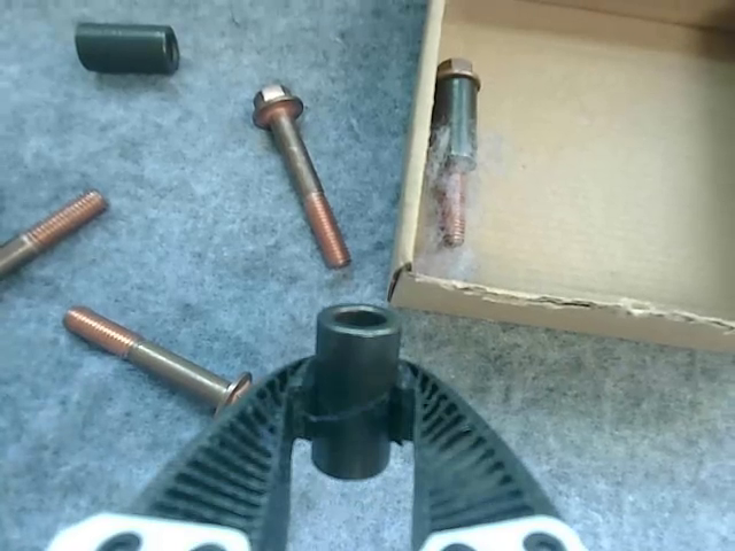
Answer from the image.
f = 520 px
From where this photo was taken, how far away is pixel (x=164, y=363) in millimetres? 178
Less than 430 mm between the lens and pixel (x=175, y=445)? Yep.
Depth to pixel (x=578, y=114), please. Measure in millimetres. 222
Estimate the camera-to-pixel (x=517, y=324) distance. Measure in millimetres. 198
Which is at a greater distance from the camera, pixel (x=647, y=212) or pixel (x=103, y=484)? pixel (x=647, y=212)
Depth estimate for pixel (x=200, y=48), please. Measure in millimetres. 220
